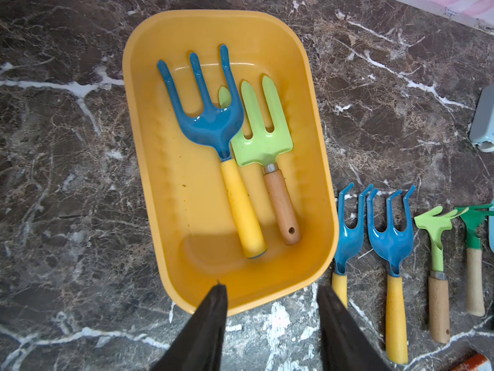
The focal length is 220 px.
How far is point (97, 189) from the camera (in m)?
0.217
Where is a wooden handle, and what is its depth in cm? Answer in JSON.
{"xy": [281, 203], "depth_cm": 24.8}
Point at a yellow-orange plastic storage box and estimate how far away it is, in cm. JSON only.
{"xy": [181, 194], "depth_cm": 23.7}
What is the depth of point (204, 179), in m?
0.246
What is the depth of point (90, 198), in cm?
21.5
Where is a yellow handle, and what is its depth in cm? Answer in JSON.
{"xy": [243, 207], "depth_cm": 23.7}
